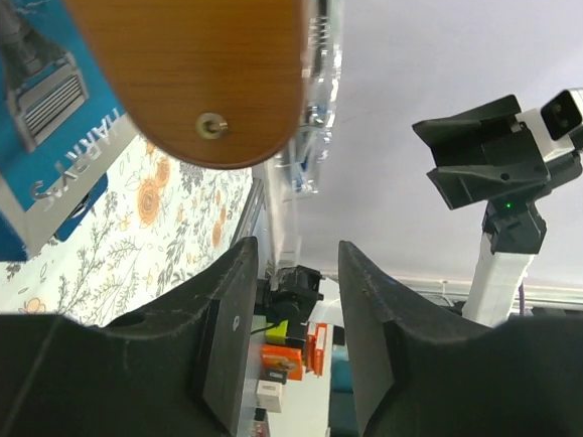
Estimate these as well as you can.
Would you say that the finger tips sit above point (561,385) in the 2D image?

Yes.

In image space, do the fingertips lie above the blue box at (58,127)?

No.

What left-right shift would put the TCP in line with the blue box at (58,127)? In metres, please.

0.105m to the left.

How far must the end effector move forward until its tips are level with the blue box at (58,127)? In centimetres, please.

5.2cm.

